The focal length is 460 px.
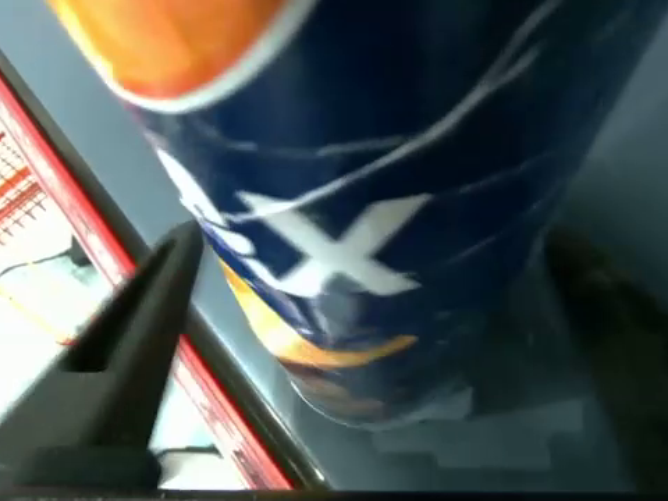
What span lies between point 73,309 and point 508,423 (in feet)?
4.500

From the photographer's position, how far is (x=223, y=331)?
0.188 meters

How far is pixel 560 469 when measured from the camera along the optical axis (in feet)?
0.472

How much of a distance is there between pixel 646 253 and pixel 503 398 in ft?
0.293

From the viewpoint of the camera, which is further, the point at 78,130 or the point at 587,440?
the point at 78,130

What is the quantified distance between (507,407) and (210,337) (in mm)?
116

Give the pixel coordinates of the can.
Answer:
(373, 209)

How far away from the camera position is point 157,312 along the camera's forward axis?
91 mm

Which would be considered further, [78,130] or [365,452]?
[78,130]

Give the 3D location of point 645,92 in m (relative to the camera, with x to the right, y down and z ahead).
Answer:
(0.150, -0.076, 0.215)

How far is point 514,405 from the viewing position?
5.93 inches

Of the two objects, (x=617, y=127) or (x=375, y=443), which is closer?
(x=375, y=443)

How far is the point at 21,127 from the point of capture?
9.76 inches

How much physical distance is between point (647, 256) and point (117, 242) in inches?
9.04

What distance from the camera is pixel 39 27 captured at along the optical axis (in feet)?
1.017

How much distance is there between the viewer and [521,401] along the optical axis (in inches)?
5.92

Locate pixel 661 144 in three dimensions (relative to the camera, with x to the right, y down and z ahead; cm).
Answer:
(14.8, -4.8, 20.2)

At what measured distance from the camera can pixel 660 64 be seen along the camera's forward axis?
0.220m
